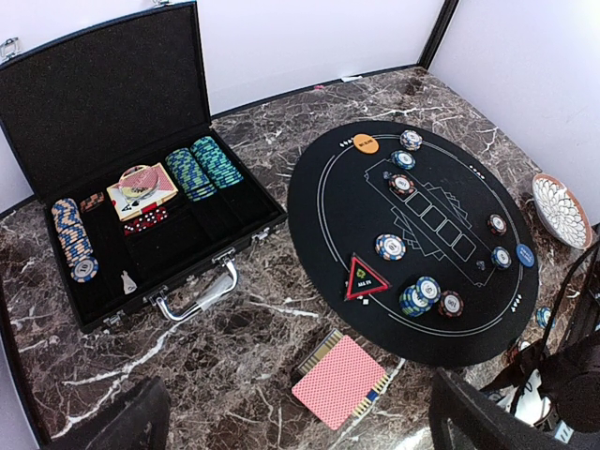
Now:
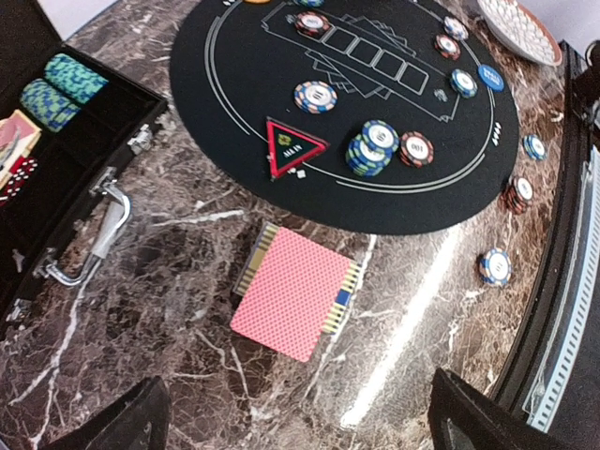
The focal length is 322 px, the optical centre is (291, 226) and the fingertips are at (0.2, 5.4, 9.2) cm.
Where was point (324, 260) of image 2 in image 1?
[368, 365]
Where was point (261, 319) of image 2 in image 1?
[314, 391]
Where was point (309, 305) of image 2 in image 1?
[349, 392]
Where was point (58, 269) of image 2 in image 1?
[165, 304]
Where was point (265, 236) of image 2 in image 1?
[331, 338]
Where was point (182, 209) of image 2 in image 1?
[274, 299]
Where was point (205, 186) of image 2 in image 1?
[296, 288]
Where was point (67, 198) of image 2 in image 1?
[194, 257]
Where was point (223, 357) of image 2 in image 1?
[271, 412]
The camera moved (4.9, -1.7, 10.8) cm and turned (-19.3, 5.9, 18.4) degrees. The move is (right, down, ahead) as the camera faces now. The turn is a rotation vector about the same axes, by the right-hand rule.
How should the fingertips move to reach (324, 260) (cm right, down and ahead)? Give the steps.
Match in image 1: (368, 365)
Lens distortion: too large to triangulate
Estimated depth ≈ 25.0 cm
Right of the camera = (x - centre x) · depth / focal length = (324 - 291) · 25.0 / 322 = 2.6 cm
Down from the camera = (y - centre y) · depth / focal length = (260 - 226) · 25.0 / 322 = 2.6 cm
From the fingertips = (right, down, depth) - fingertips = (2.6, 2.6, 25.0) - (0.2, 5.4, 9.2) = (2.4, -2.8, 15.8) cm
If I closed now, would that point be between the fingertips? no
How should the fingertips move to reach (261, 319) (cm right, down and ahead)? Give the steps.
Match in image 1: (314, 391)
Lens distortion: too large to triangulate
Estimated depth ≈ 23.3 cm
Right of the camera ≈ -2.3 cm
Down from the camera ≈ 7.0 cm
From the fingertips = (right, down, depth) - fingertips = (-2.3, 7.0, 23.3) - (0.2, 5.4, 9.2) = (-2.5, 1.6, 14.1) cm
If I closed now, would that point be between the fingertips? no
